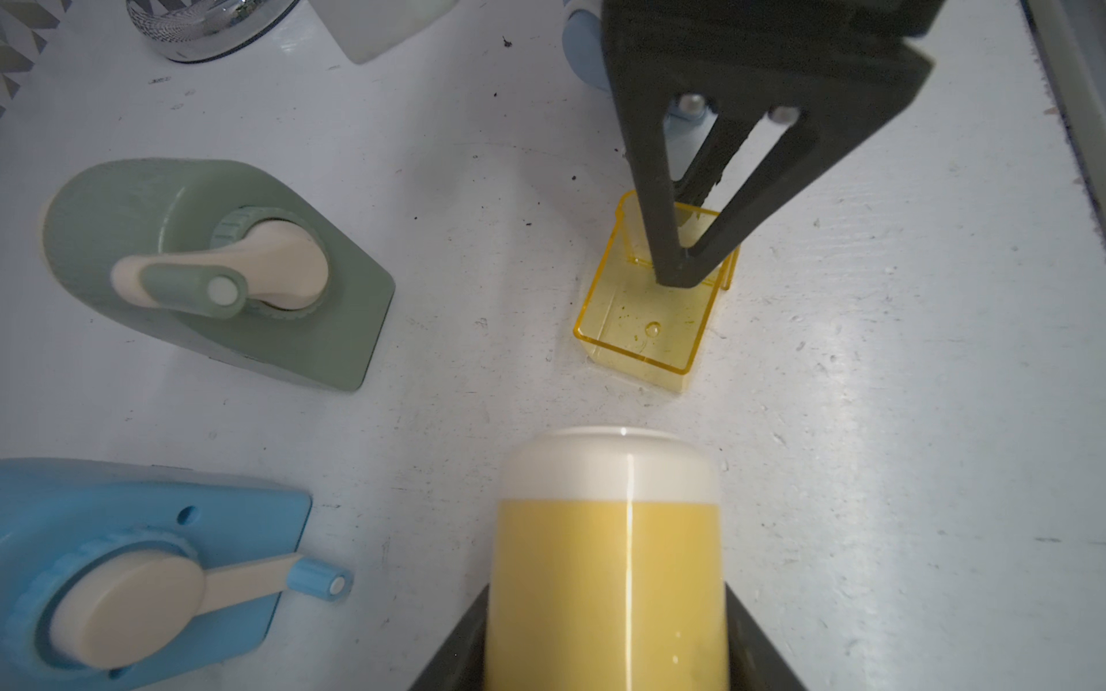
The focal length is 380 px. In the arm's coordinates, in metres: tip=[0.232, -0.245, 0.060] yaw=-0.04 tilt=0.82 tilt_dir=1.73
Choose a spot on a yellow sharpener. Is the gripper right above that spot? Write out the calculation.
Yellow sharpener: pixel (609, 515)
Spot straight below the gripper: (586, 588)
Gap right in the picture ≈ 0.011 m
Gap up in the picture ≈ 0.015 m
Picture right, in the arm's axes = (cos(yaw), sin(yaw)) = (cos(-0.04), sin(-0.04)) = (0.999, -0.040)
Picture up, in the arm's axes = (-sin(yaw), cos(yaw)) = (0.040, 0.999)
Move = gap right · picture right + gap up · picture up = 0.011 · (0.999, -0.040) + 0.015 · (0.040, 0.999) = (0.012, 0.015) m
Target = tip + move = (0.232, -0.245) + (0.012, 0.015) = (0.244, -0.230) m
Distance to move = √(0.012² + 0.015²) = 0.019 m
Lined up (within 0.02 m)? 0.019 < 0.02, so yes
